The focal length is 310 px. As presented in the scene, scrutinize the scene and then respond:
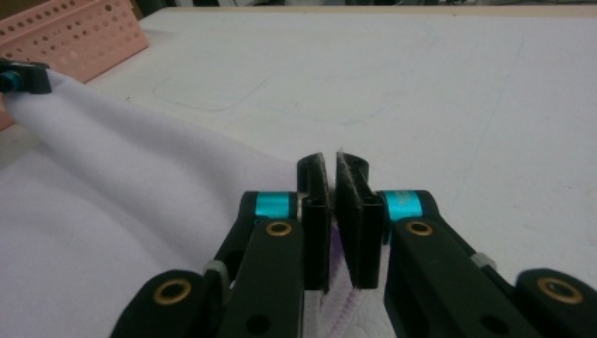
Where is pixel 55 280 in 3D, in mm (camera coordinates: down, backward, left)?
(72, -193, 154)

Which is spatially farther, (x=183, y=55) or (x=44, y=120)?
(x=183, y=55)

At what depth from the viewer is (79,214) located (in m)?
0.233

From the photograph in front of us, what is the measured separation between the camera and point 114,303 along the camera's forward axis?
17.1 cm

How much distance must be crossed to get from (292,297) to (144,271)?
164 millimetres

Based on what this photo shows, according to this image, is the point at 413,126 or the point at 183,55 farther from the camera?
the point at 183,55

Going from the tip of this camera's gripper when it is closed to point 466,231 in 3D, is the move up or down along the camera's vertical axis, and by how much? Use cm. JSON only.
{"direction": "down", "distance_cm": 2.5}

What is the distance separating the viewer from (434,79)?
248 millimetres

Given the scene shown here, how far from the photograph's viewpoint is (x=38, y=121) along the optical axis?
264 millimetres

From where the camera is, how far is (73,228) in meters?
0.223

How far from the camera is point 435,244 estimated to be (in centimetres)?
6.4

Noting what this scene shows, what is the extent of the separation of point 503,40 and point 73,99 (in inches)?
14.97

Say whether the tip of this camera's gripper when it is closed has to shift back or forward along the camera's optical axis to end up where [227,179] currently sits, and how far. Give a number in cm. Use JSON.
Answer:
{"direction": "forward", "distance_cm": 7.5}

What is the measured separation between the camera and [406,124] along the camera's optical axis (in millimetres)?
219

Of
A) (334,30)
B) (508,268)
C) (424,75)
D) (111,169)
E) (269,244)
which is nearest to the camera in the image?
(269,244)

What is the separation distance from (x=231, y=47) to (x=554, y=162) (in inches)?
14.25

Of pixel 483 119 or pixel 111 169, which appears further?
pixel 111 169

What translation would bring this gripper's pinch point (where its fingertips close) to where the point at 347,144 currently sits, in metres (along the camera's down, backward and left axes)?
(-0.024, -0.106, -0.026)

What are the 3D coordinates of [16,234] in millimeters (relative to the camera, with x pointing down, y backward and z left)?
(51, -235, 218)

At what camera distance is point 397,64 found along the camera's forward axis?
0.277m

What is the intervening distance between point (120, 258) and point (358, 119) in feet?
0.624

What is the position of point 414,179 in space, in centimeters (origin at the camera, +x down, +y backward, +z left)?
(0.7, -18.3, -7.0)

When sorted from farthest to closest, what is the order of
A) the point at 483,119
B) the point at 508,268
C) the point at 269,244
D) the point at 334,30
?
the point at 334,30
the point at 483,119
the point at 508,268
the point at 269,244

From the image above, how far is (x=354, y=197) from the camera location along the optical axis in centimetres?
8.3

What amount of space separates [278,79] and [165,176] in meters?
0.155

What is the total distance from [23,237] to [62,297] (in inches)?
3.39

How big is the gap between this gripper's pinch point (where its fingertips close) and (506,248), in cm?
9.9
